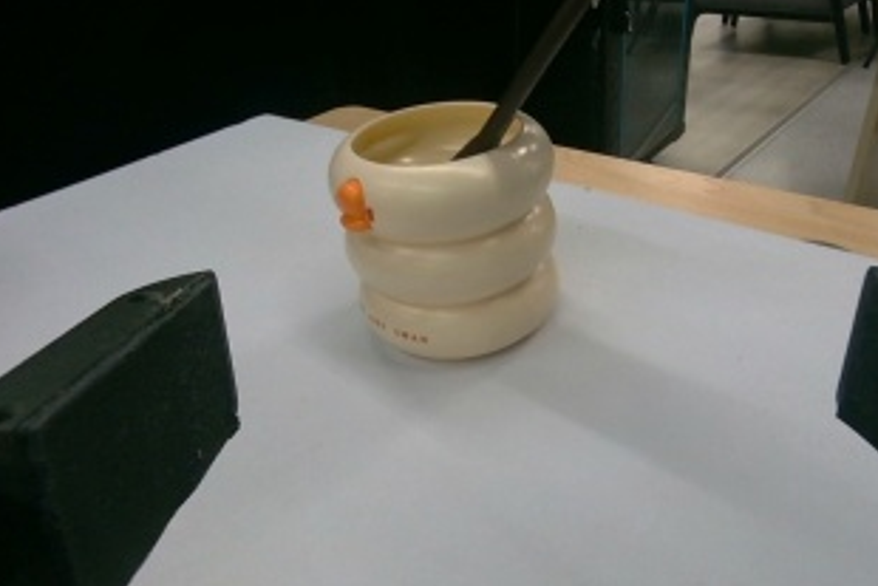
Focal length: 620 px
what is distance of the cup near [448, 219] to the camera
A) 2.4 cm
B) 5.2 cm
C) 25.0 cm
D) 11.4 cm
C)
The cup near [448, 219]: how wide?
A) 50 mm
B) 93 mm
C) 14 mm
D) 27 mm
B)
